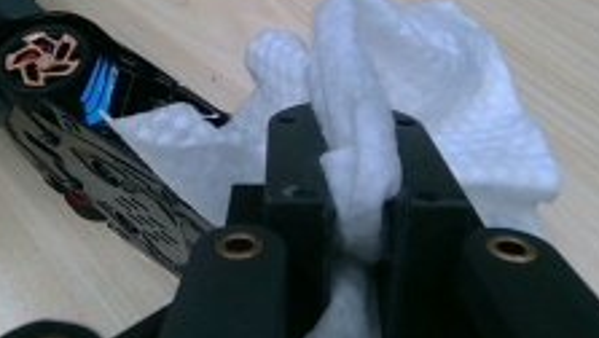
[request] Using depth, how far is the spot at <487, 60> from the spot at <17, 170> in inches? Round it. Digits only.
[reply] 6
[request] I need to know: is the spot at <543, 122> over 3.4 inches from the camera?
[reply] yes
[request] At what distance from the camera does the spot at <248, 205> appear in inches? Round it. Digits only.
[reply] 3
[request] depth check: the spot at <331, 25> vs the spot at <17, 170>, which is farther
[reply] spot at <17, 170>
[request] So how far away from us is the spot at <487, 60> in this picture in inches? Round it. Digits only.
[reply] 5
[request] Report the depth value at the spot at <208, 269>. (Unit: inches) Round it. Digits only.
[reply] 3
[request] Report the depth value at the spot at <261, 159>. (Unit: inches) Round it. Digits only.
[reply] 4
